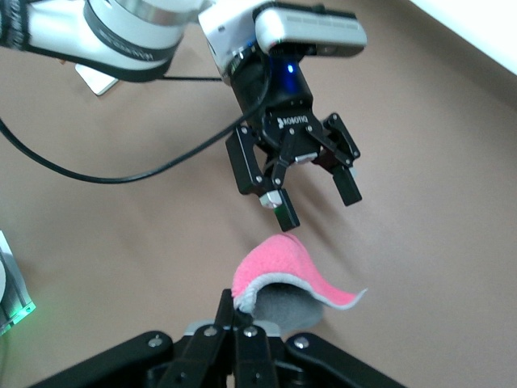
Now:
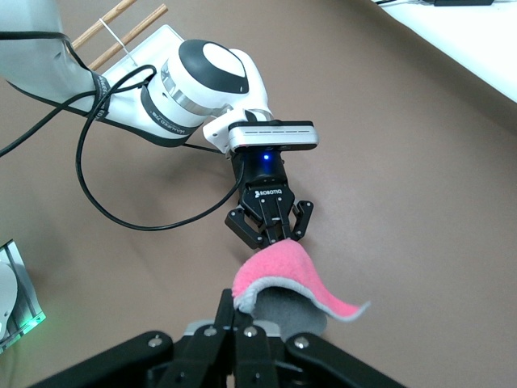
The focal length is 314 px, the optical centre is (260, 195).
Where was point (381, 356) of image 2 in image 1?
[380, 343]
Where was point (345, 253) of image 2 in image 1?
[343, 238]
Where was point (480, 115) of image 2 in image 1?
[485, 92]
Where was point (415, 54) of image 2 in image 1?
[417, 28]
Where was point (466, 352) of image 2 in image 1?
[467, 337]
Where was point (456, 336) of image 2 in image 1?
[456, 322]
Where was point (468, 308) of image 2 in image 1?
[470, 293]
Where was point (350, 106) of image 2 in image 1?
[349, 84]
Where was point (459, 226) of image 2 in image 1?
[461, 209]
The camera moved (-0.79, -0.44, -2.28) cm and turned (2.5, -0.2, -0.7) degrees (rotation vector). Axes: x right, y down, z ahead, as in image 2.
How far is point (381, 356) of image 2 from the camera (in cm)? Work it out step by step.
Same point in image 1: (380, 343)
Lens distortion: small
Without the rotation = (380, 343) rotated by (-2.5, 0.2, 0.7) degrees = (382, 362)
Disparity in y = 362 - 356 = 6 px, too small to triangulate
Depth by eye ≈ 46.7 cm
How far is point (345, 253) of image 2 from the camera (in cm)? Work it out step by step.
Same point in image 1: (343, 238)
Lens distortion: small
Without the rotation = (343, 238) rotated by (-2.5, 0.2, 0.7) degrees = (344, 253)
Disparity in x = 344 - 345 = -1 px, too small to triangulate
Depth by eye ≈ 52.0 cm
